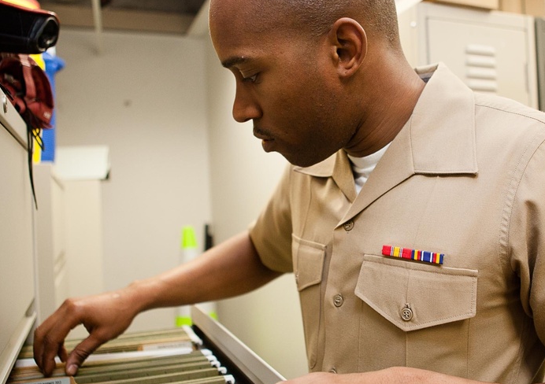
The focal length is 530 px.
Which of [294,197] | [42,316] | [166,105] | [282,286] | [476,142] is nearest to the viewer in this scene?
[476,142]

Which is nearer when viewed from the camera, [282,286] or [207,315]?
[207,315]

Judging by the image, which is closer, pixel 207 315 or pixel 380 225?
pixel 380 225

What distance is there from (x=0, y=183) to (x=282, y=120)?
17.0 inches

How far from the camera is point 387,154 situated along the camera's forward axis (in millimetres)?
906

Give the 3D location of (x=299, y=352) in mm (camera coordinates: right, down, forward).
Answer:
(115, 661, 2200)

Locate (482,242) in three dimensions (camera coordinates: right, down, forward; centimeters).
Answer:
(31, 7, 75)

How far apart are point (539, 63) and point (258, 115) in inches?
46.4

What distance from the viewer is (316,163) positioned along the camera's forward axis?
971mm

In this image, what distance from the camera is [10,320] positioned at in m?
0.88

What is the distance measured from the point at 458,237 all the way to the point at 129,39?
3152mm

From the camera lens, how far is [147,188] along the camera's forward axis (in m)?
3.52

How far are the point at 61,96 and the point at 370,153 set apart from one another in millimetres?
2862

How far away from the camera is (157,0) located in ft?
11.0

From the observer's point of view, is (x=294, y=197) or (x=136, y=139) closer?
(x=294, y=197)

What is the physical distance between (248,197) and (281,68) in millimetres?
1932

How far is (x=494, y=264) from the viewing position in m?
0.75

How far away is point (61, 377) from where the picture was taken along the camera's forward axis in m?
0.91

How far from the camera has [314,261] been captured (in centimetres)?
100

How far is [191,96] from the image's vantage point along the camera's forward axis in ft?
11.9

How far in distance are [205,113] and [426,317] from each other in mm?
3031

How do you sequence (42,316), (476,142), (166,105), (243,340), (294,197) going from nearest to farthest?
(476,142)
(294,197)
(42,316)
(243,340)
(166,105)

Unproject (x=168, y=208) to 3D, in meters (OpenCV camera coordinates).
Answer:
(-0.68, 0.11, 3.57)
